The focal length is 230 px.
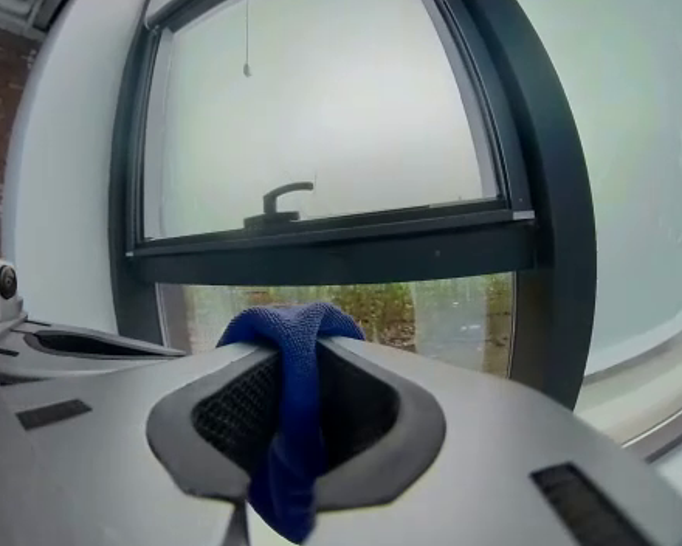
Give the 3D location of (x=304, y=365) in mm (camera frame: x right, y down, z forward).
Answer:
(-15, 40, 99)

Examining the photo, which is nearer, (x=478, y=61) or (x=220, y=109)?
(x=478, y=61)

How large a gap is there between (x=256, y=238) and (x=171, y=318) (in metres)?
0.478

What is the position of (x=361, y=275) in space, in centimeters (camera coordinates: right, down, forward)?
(3.3, 0.4, 37.4)

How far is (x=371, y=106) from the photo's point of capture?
355 millimetres

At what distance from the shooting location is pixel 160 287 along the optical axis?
585mm

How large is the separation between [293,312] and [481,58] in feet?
1.496

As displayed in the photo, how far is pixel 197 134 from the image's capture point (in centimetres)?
44.2

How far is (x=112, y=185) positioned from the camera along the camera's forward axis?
41.9cm

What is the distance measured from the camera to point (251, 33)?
0.363m

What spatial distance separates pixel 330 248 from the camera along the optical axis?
1.230 feet

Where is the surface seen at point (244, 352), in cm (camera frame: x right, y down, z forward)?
(-3.5, 3.1, 8.4)

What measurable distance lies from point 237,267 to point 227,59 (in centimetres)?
53.9

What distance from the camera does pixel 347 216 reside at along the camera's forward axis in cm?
37.2

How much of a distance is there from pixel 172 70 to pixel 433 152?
79.8cm

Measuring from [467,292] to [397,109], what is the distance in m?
0.363

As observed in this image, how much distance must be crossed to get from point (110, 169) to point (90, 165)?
0.060 meters

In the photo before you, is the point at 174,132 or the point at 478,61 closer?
the point at 478,61

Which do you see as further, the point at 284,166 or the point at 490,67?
the point at 284,166

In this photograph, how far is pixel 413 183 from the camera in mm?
368

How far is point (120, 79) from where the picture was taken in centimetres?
36.0
